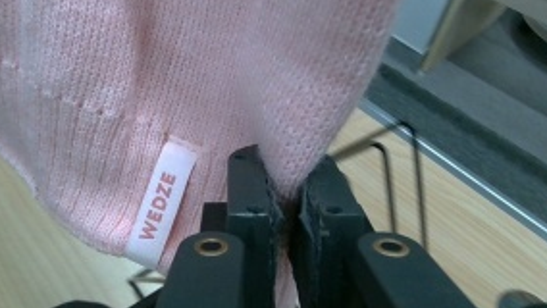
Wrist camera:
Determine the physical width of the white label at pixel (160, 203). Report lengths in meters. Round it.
0.01 m

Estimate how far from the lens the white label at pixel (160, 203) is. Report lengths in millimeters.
134 mm

